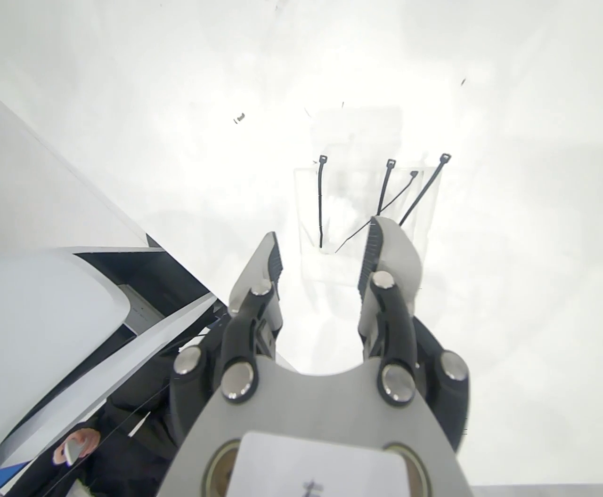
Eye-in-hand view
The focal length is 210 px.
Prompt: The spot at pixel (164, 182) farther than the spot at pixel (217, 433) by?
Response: Roughly 18.4 cm

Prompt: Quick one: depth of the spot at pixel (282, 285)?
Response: Roughly 24.2 cm

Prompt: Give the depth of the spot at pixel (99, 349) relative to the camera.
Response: Roughly 28.3 cm

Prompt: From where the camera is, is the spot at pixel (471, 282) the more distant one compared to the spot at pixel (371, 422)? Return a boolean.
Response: True

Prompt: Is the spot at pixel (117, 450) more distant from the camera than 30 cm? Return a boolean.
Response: True

